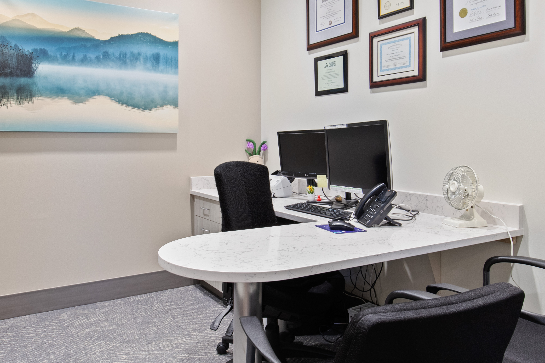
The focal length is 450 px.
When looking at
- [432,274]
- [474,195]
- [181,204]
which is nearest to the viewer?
[474,195]

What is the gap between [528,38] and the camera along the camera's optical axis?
1.98 meters

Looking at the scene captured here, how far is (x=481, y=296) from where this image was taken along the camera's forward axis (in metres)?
0.92

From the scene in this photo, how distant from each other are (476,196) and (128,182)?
2.44 m

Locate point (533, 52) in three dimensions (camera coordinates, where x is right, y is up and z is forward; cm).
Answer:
(117, 58, 197)

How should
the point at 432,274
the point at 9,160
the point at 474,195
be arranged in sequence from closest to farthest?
the point at 474,195 < the point at 432,274 < the point at 9,160

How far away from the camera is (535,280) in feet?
6.76

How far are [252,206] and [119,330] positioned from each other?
1247 mm

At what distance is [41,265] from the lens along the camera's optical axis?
10.4 ft

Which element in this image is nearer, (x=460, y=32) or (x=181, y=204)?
(x=460, y=32)

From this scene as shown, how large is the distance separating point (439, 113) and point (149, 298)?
241cm

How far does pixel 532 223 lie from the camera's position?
6.70 feet

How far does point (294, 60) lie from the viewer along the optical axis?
11.5ft

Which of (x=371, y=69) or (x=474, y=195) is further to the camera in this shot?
(x=371, y=69)

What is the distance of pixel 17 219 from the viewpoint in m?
3.08

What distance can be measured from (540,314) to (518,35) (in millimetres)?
1207

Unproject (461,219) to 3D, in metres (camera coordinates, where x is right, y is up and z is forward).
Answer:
(0.88, -0.17, 2.12)

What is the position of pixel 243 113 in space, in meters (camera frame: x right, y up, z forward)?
(-0.25, 0.60, 3.90)

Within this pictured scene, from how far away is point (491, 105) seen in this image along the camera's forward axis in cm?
215

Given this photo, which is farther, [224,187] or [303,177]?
[303,177]

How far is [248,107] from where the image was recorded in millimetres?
3919

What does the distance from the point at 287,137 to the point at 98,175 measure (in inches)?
55.5

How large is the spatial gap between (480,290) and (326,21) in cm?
256
